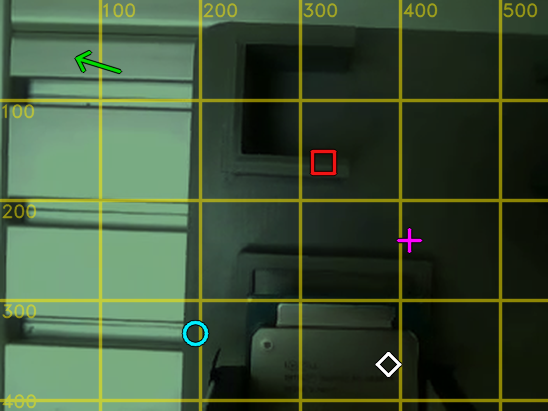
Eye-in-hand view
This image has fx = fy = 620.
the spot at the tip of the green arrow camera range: 20 cm
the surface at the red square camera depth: 16 cm
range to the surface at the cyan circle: 20 cm
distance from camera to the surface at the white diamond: 15 cm
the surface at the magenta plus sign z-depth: 19 cm
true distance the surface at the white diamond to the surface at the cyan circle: 7 cm
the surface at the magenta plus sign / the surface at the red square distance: 5 cm
